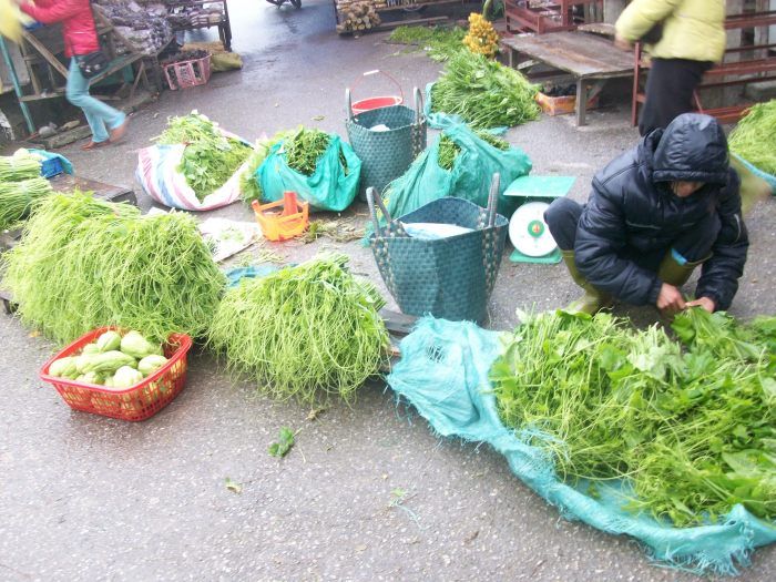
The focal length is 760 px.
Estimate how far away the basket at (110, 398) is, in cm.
271.1
